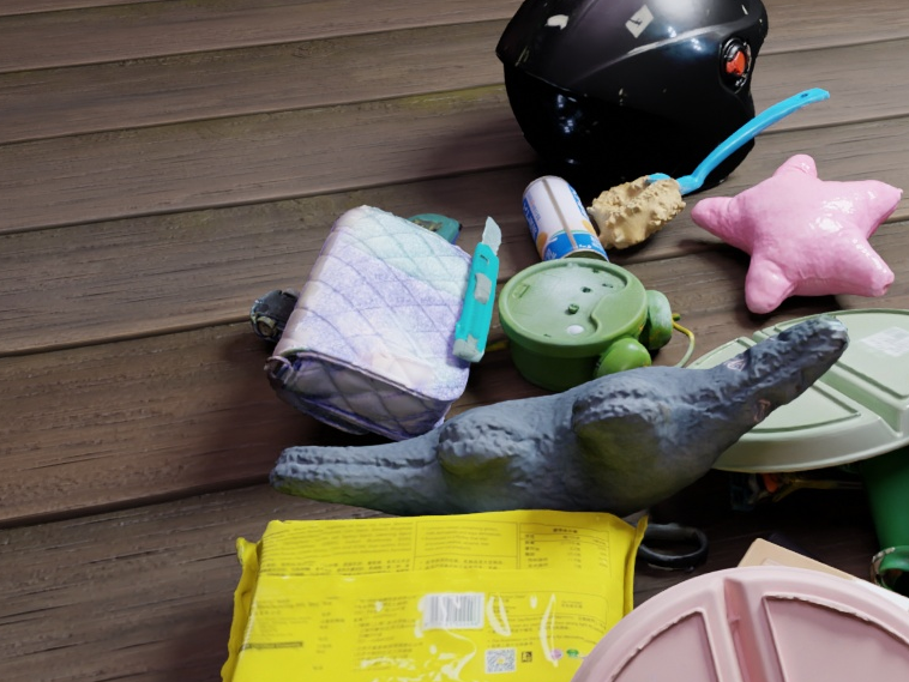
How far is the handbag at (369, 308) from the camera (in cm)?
83.7
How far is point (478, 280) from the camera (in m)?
0.857
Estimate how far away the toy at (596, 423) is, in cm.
68.4
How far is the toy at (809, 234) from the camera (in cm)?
95.1
